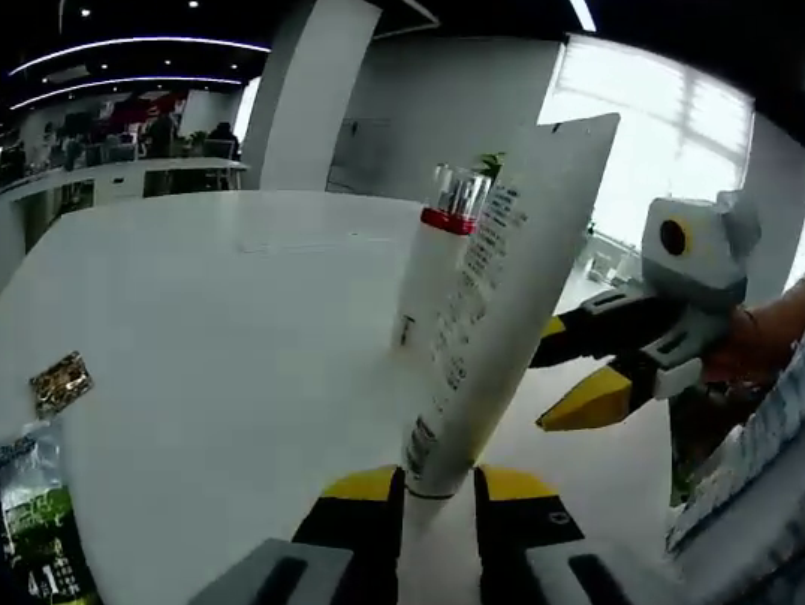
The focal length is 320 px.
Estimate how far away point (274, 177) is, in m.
2.242
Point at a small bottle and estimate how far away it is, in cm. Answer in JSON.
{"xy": [448, 220], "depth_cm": 22.1}
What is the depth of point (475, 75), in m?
2.188
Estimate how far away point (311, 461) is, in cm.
15.5
